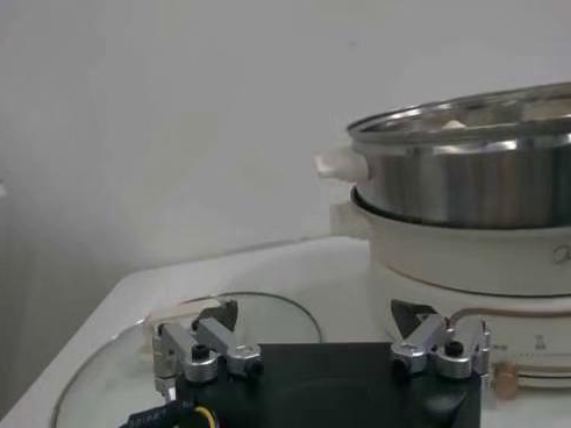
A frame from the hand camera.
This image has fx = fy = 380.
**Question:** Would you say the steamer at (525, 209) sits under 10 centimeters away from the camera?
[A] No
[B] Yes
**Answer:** A

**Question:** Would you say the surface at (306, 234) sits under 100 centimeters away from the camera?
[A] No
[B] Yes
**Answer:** B

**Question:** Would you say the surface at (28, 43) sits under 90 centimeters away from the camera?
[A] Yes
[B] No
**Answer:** A

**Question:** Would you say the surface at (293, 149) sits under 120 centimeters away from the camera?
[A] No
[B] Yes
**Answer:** B

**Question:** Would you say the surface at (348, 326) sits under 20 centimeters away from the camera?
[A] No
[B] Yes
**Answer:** A

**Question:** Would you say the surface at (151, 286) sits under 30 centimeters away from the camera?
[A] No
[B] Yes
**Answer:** A

